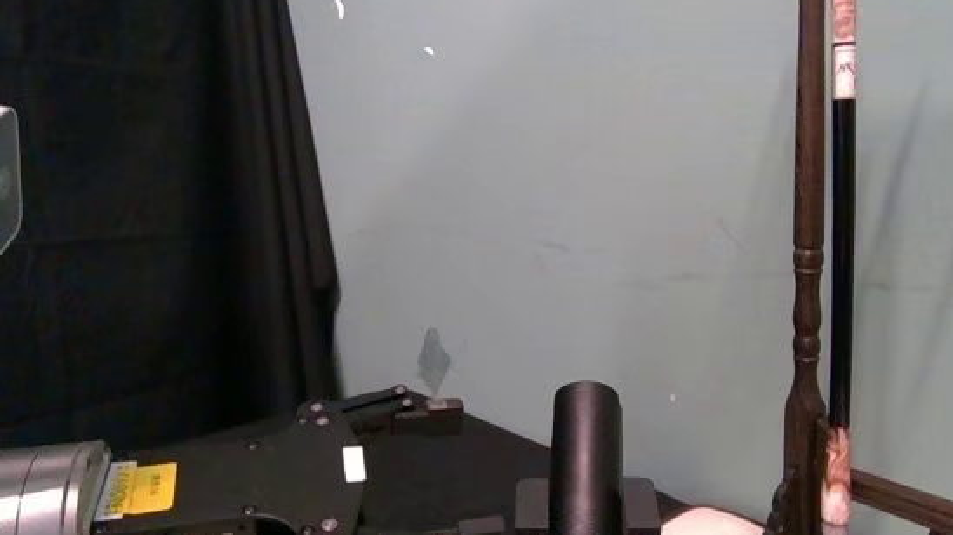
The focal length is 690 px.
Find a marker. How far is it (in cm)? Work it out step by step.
Pixel: (588, 473)
Opposite edges: (548, 510), (621, 511)
Size in the image = sqrt((621 - 548)^2 + (511 - 510)^2) = 73 px
Real size ≈ 1.6 cm
Depth = focal length * real size / size in the image = 690 * 1.6 / 73 = 15.1 cm
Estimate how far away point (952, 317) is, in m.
0.359
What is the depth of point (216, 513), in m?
0.251
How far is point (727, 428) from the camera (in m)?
0.477
